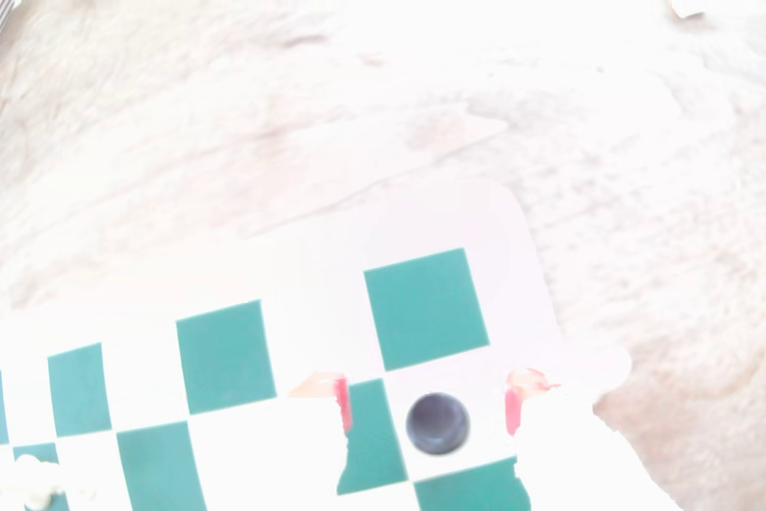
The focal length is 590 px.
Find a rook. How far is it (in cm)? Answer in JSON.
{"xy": [437, 423], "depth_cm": 17.2}
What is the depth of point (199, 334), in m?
0.198
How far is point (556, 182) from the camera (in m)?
0.217
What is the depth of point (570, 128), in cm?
22.4
